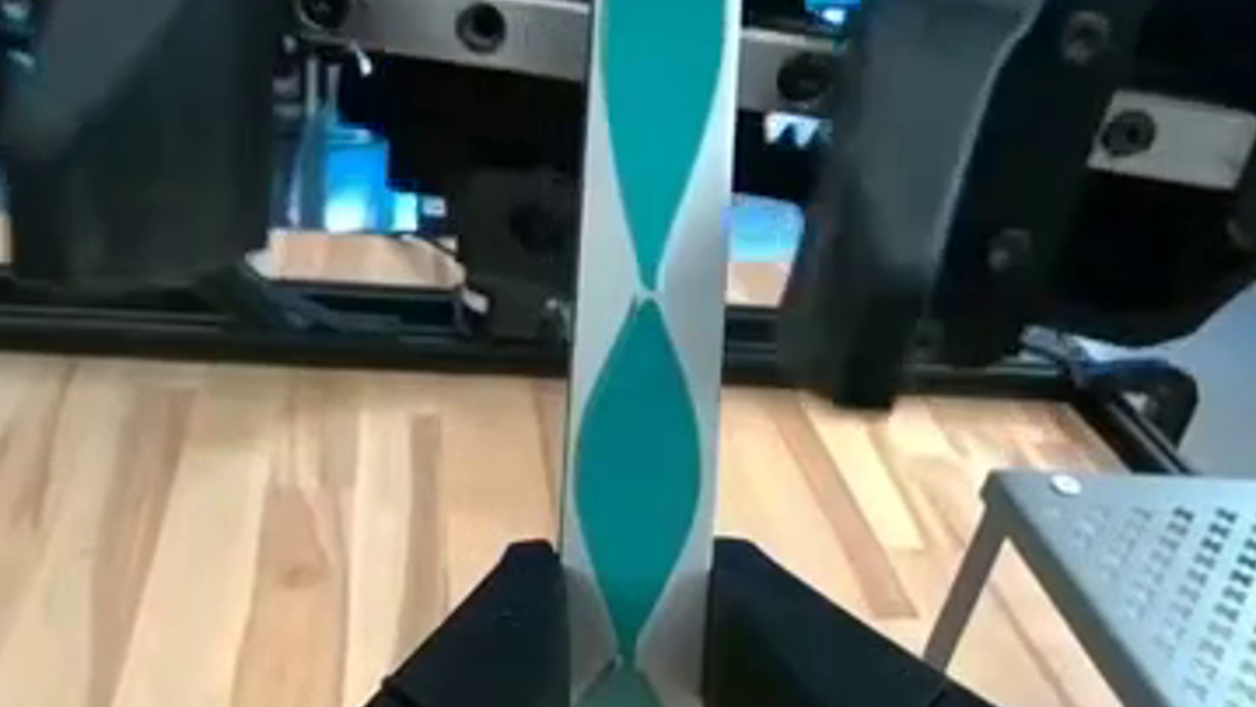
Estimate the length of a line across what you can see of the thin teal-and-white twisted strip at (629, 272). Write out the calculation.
Physical size ≈ 1.1 cm
Edge pixels: (578, 270), (721, 278)
Size in pixels = √((721 − 578)² + (278 − 270)²) = 143 px
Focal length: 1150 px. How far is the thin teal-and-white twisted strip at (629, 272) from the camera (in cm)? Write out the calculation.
Distance from the camera = focal length × physical size / size in pixels = 1150 × 1.1 / 143 = 8.8 cm
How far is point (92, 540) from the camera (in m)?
0.51
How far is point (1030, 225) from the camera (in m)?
0.13
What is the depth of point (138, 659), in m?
0.45
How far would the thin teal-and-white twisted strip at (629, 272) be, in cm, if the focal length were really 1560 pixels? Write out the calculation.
Distance from the camera = focal length × physical size / size in pixels = 1560 × 1.1 / 143 = 12.0 cm
